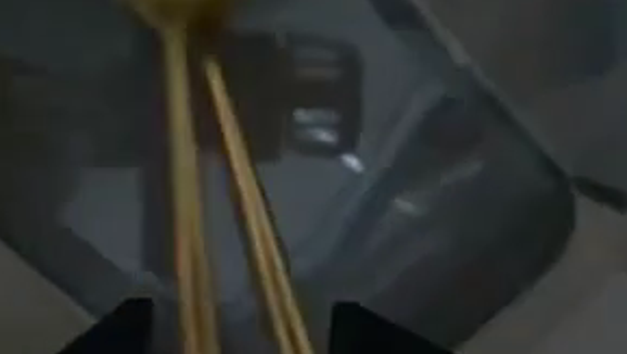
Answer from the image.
distance camera to point (1, 216): 18.2 centimeters
camera range gap point (573, 285) over point (68, 105): 4.4 centimeters
point (552, 337) depth estimate: 22.6 centimeters
point (309, 261) distance from lens: 20.4 centimeters
point (621, 235) z-depth: 22.0 centimeters
3D dist point (68, 105) to point (573, 285): 15.5 centimeters
